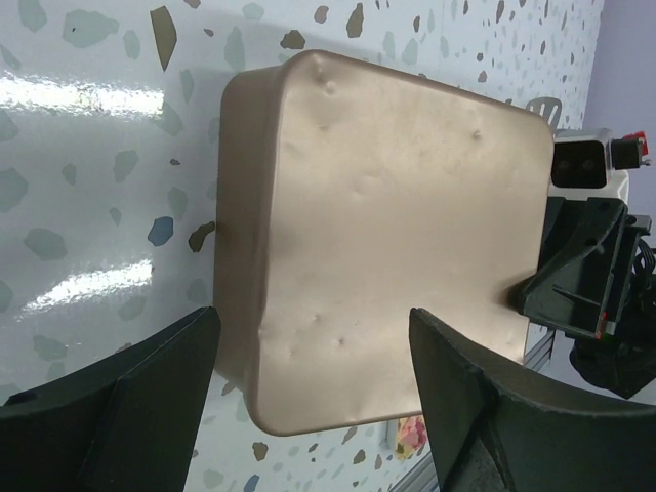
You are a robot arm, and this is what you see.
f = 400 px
Prompt: Distance of the spot at pixel <178, 96> from the lens?
Response: Roughly 0.192 m

Prompt: I need to know which is nearer the camera, the spot at pixel <93, 50> or the spot at pixel <335, 41>.
Response: The spot at pixel <93, 50>

Prompt: does the spot at pixel <378, 359> sit closer to the lens than the spot at pixel <106, 446> does
Response: No

Prompt: What is the direct line distance between the spot at pixel <378, 359> and the spot at pixel <93, 50>?
Response: Roughly 0.193 m

Prompt: What is the distance between the camera and the spot at pixel <213, 38>?
Response: Roughly 0.199 m

